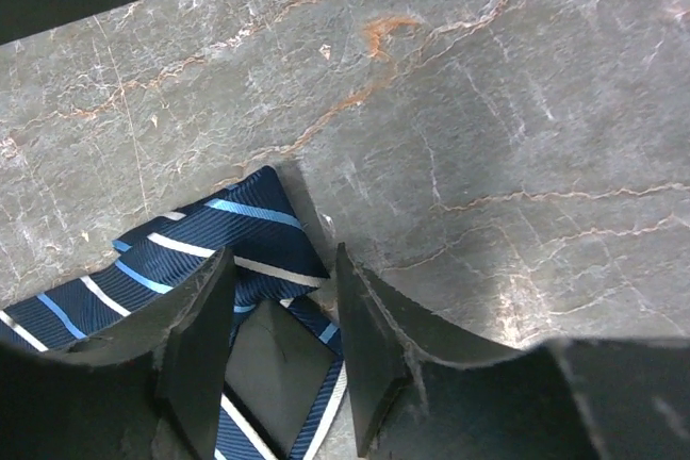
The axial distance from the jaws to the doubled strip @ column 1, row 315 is 0.3 inches.
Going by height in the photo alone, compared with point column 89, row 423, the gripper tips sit higher.
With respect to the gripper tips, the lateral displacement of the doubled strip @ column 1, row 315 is 4.9 inches left.
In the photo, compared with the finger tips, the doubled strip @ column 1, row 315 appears lower.
